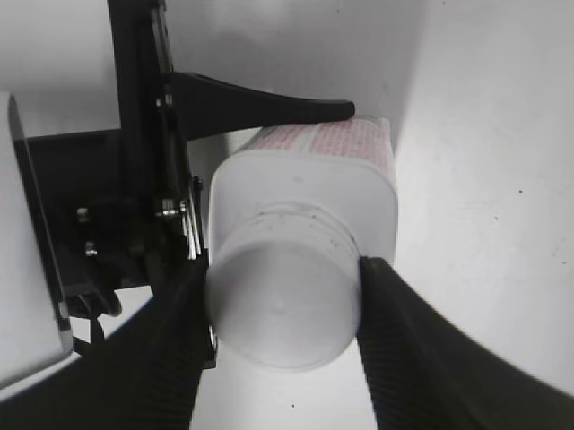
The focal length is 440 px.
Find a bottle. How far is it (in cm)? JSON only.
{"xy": [303, 203], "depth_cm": 11.9}
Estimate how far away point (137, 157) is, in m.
0.157
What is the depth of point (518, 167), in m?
0.203
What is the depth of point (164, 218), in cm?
16.0
